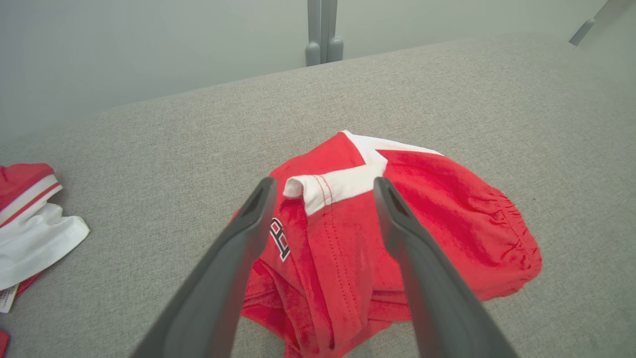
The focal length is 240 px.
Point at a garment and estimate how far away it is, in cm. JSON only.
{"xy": [325, 296], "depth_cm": 13.1}
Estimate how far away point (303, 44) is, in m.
0.63
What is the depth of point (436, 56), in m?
0.40
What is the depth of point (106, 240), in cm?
21.6
